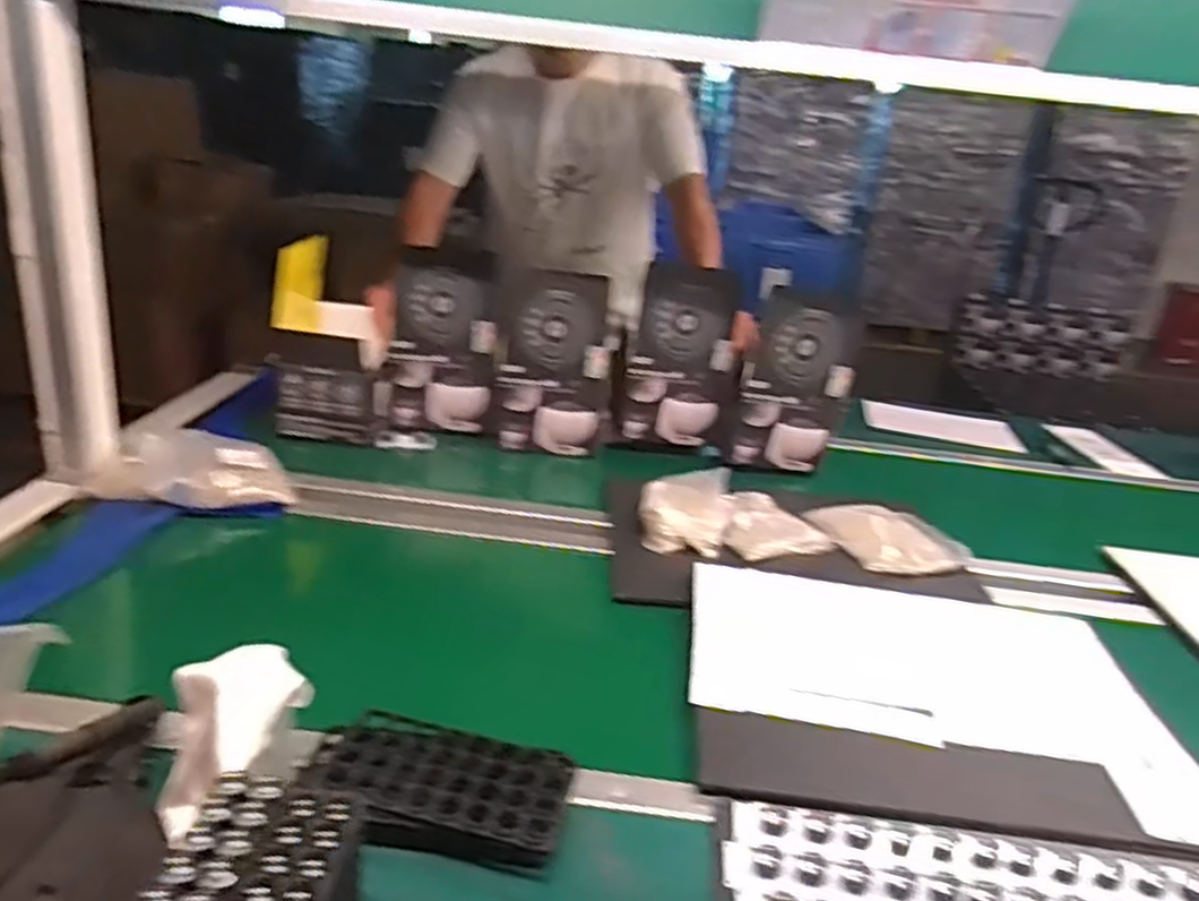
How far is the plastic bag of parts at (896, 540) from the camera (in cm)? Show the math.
Endpoints: (801, 515), (968, 561)
True size ≈ 24.2 cm
Apparent size = √((968 − 801)² + (561 − 515)²) = 173 px
Focal length ≈ 870 px
Distance from the camera = focal length × true size / apparent size = 870 × 24.2 / 173 = 121.7 cm
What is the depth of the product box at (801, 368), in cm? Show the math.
Endpoints: (817, 293), (773, 471)
True size ≈ 29.7 cm
Apparent size = √((817 − 773)² + (471 − 293)²) = 183 px
Distance from the camera = focal length × true size / apparent size = 870 × 29.7 / 183 = 141.2 cm
